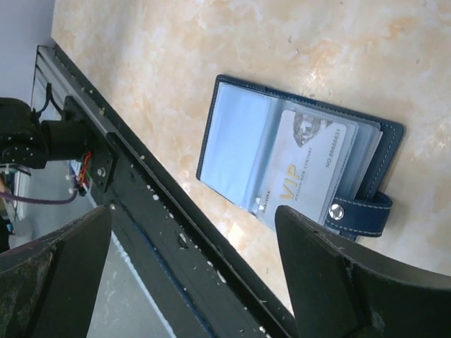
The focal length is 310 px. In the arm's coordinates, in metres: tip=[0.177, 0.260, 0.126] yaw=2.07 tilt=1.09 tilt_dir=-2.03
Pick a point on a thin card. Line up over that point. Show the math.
Thin card: pixel (301, 169)
Going straight down, the gripper lands at: (298, 192)
Offset right in the picture ≈ 0.001 m
Offset up in the picture ≈ 0.016 m
Picture right, in the arm's axes = (cos(yaw), sin(yaw)) = (cos(2.07), sin(2.07)) = (-0.479, 0.878)
Picture up, in the arm's axes = (-sin(yaw), cos(yaw)) = (-0.878, -0.479)
Move = offset right × picture right + offset up × picture up = 0.001 × (-0.479, 0.878) + 0.016 × (-0.878, -0.479) = (-0.015, -0.007) m
Target = tip + move = (0.177, 0.260) + (-0.015, -0.007) = (0.162, 0.253) m
Length of the move = √((-0.015)² + (-0.007)²) = 0.017 m
Lined up already (within 0.02 m)? 0.017 < 0.02, so yes
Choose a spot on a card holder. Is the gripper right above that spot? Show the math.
Card holder: pixel (240, 126)
Going straight down, the gripper lands at: (298, 192)
Offset right in the picture ≈ -0.059 m
Offset up in the picture ≈ 0.049 m
Picture right, in the arm's axes = (cos(yaw), sin(yaw)) = (cos(2.07), sin(2.07)) = (-0.479, 0.878)
Picture up, in the arm's axes = (-sin(yaw), cos(yaw)) = (-0.878, -0.479)
Move = offset right × picture right + offset up × picture up = -0.059 × (-0.479, 0.878) + 0.049 × (-0.878, -0.479) = (-0.015, -0.075) m
Target = tip + move = (0.177, 0.260) + (-0.015, -0.075) = (0.162, 0.185) m
Length of the move = √((-0.015)² + (-0.075)²) = 0.076 m
Lined up (within 0.02 m)? 0.076 ≥ 0.02, so no
